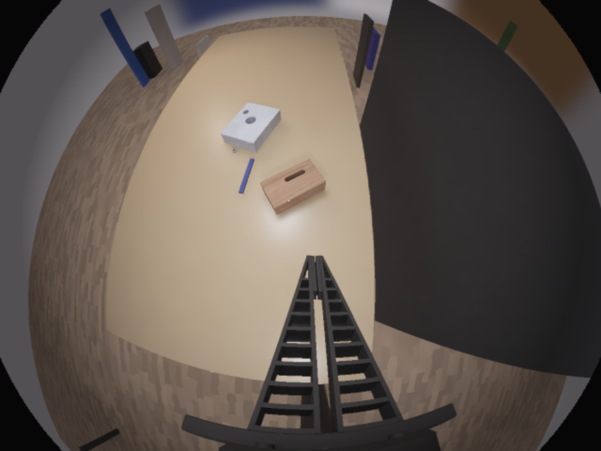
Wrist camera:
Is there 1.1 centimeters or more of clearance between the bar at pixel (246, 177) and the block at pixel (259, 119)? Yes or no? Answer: yes
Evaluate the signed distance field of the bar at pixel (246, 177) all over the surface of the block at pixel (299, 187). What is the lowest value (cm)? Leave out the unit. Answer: 3.7
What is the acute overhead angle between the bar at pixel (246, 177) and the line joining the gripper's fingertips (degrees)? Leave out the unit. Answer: 81
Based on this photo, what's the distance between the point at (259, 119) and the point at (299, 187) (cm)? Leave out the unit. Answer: 19.2
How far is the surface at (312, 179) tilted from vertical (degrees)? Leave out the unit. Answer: 90
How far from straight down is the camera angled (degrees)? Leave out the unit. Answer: 18
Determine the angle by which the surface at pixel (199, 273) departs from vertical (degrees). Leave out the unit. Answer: 90
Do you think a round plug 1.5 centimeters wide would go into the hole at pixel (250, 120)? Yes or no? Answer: yes
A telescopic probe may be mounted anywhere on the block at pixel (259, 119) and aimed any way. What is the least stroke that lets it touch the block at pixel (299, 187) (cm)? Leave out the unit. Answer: 9.1
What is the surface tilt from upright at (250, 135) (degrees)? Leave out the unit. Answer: 89
